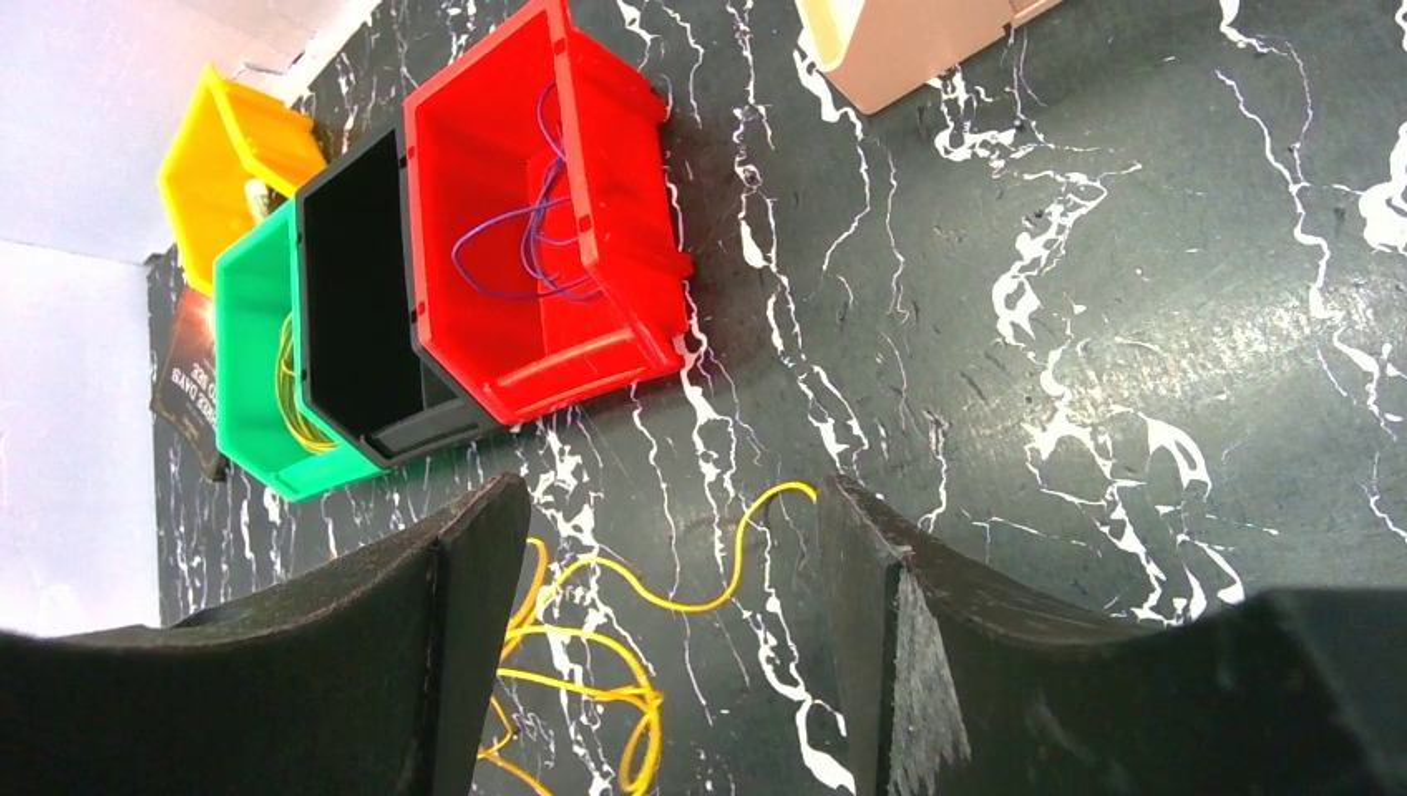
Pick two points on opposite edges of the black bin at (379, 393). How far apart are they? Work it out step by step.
Real size ≈ 18.3 cm
Edges: (323, 172), (416, 456)
Apparent size = √((416 − 323)² + (456 − 172)²) = 299 px
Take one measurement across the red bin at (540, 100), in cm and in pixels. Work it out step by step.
Real size ≈ 13.3 cm
Edges: (410, 215), (667, 206)
Apparent size = √((667 − 410)² + (215 − 206)²) = 257 px
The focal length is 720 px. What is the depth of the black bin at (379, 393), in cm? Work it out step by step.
Depth = focal length × real size / apparent size = 720 × 18.3 / 299 = 44.1 cm
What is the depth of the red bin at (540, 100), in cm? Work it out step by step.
Depth = focal length × real size / apparent size = 720 × 13.3 / 257 = 37.3 cm
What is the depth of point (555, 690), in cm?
39.6
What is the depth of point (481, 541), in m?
0.117
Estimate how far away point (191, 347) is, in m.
0.695
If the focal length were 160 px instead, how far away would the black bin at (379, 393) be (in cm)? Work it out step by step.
Depth = focal length × real size / apparent size = 160 × 18.3 / 299 = 9.8 cm
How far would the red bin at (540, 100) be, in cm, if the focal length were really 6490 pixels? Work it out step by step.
Depth = focal length × real size / apparent size = 6490 × 13.3 / 257 = 335.9 cm
